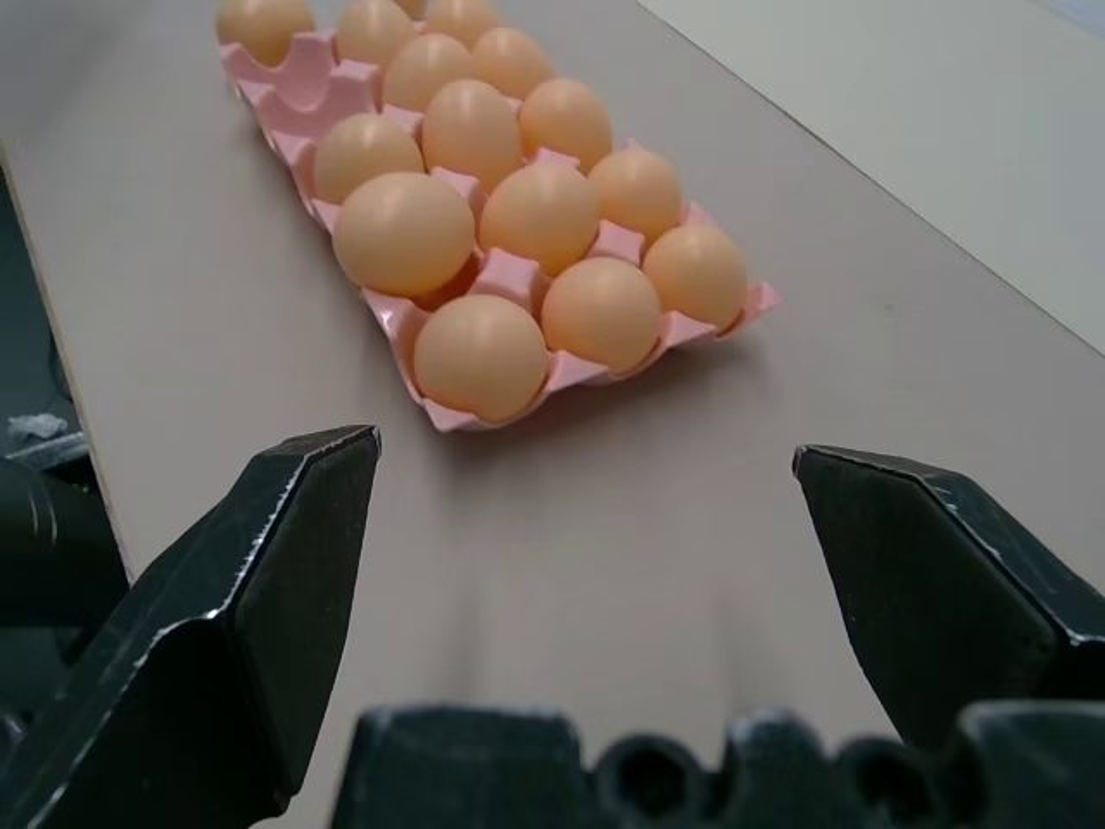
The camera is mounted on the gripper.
The egg at pixel column 480, row 358 is how far from the camera? Give it in mm. Number only. 196
Check whether the width of the egg at pixel column 480, row 358 is under 80 mm. Reply YES or NO. YES
